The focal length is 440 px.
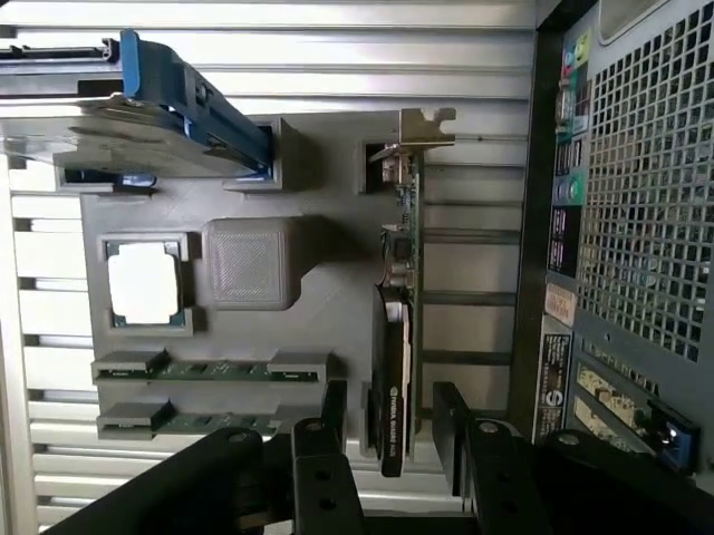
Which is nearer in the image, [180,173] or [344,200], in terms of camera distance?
[180,173]

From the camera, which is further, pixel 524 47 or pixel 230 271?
pixel 524 47

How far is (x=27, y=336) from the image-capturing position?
30.1cm

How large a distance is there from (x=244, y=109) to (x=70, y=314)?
7.16 inches

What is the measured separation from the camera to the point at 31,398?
1.009 ft

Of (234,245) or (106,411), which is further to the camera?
(106,411)

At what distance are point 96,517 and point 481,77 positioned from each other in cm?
27.5

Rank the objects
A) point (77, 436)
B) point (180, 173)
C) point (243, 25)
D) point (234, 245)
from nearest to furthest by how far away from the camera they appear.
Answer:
point (234, 245) < point (180, 173) < point (243, 25) < point (77, 436)

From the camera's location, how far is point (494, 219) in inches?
10.76

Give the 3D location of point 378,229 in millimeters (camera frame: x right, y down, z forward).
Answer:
(14, -27, 272)

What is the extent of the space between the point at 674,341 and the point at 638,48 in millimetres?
114

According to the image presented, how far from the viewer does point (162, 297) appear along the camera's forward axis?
0.269 m

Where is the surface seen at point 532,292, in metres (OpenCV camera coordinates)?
(0.105, 0.012, 0.262)

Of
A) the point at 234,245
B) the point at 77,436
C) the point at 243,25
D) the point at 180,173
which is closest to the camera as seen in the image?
the point at 234,245

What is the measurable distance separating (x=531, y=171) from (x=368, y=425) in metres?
0.174

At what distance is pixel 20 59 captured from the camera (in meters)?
0.121

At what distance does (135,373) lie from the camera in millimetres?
266

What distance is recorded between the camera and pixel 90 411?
304 millimetres

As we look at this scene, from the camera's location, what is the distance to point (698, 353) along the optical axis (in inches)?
5.26

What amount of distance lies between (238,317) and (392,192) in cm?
12.6

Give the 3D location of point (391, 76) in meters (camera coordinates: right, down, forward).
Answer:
(0.021, -0.119, 0.266)

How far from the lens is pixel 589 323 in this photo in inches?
8.08
